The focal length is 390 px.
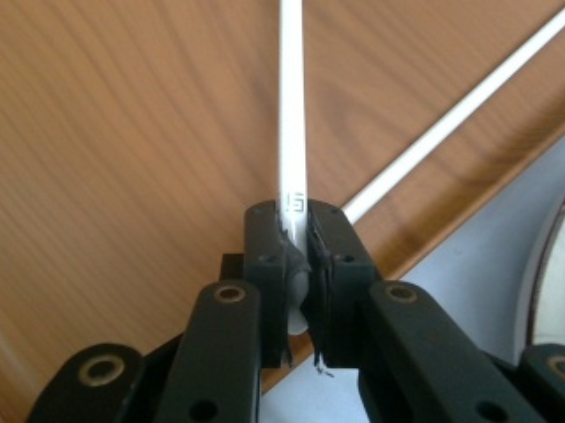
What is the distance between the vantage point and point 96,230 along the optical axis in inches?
4.75

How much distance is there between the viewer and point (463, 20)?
13.6cm

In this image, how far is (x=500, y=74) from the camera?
5.23 inches

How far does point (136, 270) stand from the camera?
4.76 inches

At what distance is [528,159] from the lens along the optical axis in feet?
0.41

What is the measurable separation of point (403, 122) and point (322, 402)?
9.7 cm

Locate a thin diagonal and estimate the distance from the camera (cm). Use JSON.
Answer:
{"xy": [468, 110], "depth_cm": 13.2}

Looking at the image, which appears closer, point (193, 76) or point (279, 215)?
point (279, 215)

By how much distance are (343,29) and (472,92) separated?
48 millimetres

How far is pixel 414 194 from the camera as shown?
130mm

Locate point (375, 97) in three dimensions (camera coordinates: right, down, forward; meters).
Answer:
(0.031, -0.038, 0.131)

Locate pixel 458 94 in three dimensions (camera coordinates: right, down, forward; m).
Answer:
(0.059, -0.040, 0.134)

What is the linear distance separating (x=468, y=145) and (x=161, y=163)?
103 millimetres

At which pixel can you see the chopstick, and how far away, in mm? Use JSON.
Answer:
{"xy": [292, 113], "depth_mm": 98}

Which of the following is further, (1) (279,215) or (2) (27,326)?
(2) (27,326)

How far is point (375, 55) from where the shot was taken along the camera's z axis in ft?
0.43

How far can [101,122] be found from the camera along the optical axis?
123 millimetres

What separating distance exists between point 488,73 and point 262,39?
7.8 cm
